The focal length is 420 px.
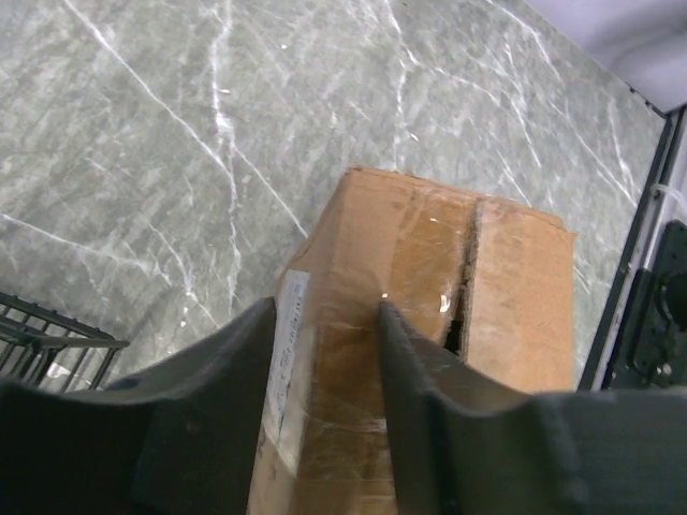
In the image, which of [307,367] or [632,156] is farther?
[632,156]

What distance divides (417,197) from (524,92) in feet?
1.346

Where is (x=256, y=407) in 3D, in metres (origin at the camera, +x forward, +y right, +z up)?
(0.123, -0.025, -0.043)

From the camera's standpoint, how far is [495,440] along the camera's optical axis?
46 mm

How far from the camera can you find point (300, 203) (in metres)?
0.375

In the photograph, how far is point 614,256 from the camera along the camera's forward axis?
47.7cm

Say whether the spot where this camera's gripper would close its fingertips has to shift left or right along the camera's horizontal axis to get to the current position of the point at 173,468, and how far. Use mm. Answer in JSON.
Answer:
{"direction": "left", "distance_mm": 21}

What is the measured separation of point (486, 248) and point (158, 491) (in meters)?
0.132

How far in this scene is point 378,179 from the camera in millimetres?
156

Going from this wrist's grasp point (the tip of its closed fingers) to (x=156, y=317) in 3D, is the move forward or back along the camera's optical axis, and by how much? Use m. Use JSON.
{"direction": "forward", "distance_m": 0.174}

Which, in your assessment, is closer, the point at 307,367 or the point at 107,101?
the point at 307,367

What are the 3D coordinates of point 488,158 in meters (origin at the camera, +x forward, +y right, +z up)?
(0.449, 0.157, 0.109)

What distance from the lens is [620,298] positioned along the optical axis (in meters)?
0.469

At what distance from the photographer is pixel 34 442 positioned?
4.1 cm

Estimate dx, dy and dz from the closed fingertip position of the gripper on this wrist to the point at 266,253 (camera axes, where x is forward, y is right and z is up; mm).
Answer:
(209, -58, 23)

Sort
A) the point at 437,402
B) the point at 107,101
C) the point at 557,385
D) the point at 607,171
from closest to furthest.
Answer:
the point at 437,402 → the point at 557,385 → the point at 107,101 → the point at 607,171

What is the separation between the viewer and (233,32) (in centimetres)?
38.8

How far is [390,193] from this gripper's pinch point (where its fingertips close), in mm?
49

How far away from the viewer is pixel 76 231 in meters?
0.318

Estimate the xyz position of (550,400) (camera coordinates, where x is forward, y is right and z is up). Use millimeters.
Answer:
(35, 17, -12)

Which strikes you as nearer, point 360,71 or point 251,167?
point 251,167

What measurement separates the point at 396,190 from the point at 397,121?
291mm

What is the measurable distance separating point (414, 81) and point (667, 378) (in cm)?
42.3

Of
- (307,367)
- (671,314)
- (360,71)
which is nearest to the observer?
(307,367)

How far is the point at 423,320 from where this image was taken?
150 millimetres

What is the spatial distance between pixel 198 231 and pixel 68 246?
0.094m

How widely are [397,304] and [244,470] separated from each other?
0.072 metres
